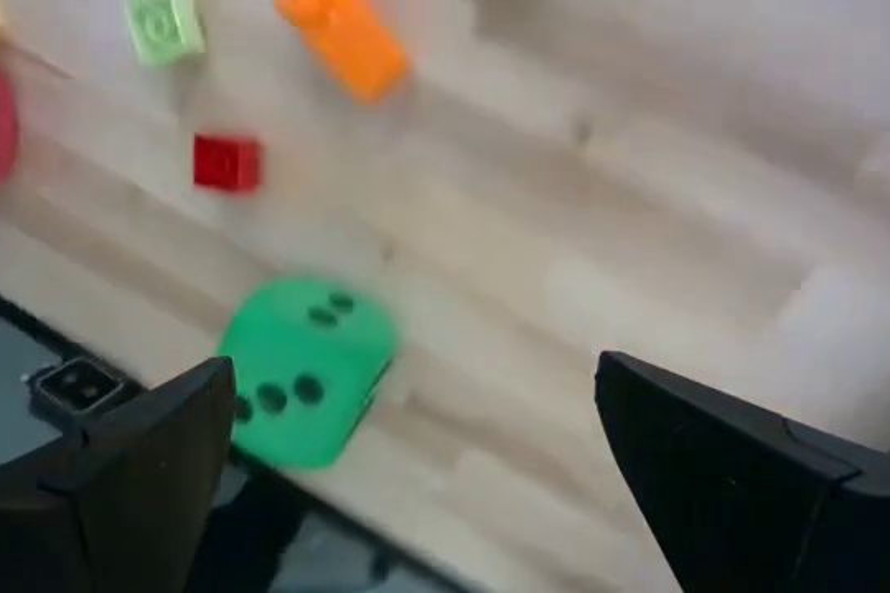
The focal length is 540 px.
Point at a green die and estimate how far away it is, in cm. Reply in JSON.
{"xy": [305, 371], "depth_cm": 26.0}
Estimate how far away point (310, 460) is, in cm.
27.4
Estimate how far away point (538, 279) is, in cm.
29.3
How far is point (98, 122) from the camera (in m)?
0.35
